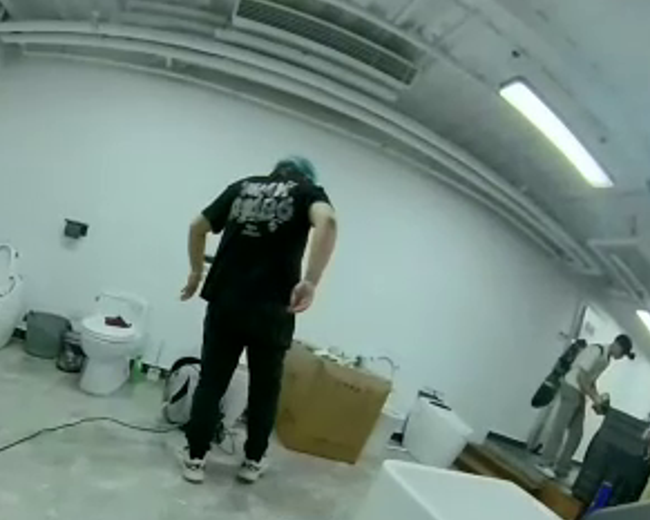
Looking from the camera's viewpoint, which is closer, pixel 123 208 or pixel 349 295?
pixel 123 208

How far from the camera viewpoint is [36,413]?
1104mm

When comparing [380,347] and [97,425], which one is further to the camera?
[380,347]

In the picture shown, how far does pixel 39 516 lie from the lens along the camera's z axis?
1.836ft

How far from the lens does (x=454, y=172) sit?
346.9 cm

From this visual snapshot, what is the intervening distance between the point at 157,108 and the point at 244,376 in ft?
7.329

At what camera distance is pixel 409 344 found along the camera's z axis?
3367mm

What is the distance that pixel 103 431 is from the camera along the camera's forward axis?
4.092ft

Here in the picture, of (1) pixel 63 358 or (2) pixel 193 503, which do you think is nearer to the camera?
(2) pixel 193 503

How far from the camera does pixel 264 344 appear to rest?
1419 millimetres

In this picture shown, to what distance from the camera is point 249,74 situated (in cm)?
255.1

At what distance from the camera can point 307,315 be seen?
2.957 metres

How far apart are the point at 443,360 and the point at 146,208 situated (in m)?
3.142

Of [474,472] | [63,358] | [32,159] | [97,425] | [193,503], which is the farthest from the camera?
[474,472]

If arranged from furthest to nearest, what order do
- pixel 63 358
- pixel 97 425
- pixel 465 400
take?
pixel 465 400 → pixel 63 358 → pixel 97 425

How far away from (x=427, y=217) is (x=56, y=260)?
130.07 inches

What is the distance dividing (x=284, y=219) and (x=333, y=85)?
1.710m

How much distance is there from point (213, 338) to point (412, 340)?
2.428 metres

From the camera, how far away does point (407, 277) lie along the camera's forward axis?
3.366 meters

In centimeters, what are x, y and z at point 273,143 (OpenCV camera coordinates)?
(-37.9, -96.9, 291.4)

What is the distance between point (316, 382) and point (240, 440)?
61.6 centimetres

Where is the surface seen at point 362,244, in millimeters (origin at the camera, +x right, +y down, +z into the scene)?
(328, -137, 3188)

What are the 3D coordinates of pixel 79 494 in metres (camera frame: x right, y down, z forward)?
(-0.811, 0.799, 0.754)
